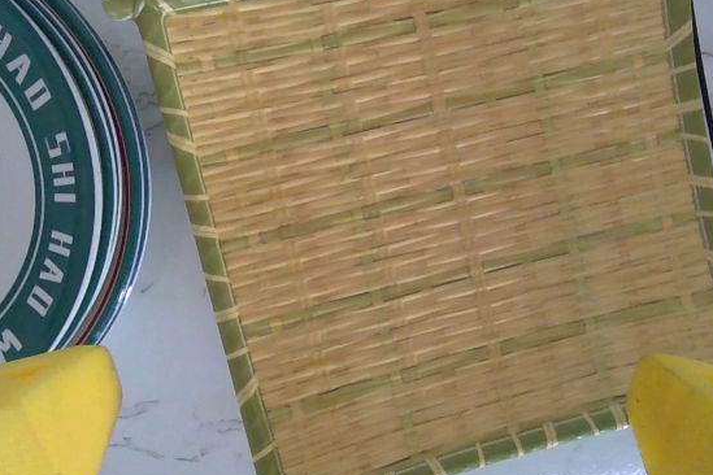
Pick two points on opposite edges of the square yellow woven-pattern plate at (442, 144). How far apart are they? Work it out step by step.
Real span ≈ 21.1 cm
Opposite edges: (198, 248), (701, 106)
Span in the image = √((701 − 198)² + (248 − 106)²) = 523 px
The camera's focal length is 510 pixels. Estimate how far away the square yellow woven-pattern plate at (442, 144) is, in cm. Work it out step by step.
Depth = focal length × real span ÷ span in the image = 510 × 21.1 ÷ 523 = 20.6 cm
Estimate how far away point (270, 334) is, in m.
0.199
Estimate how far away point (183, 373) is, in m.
0.220
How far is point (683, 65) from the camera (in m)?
0.206
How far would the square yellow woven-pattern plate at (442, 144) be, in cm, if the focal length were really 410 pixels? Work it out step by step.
Depth = focal length × real span ÷ span in the image = 410 × 21.1 ÷ 523 = 16.5 cm
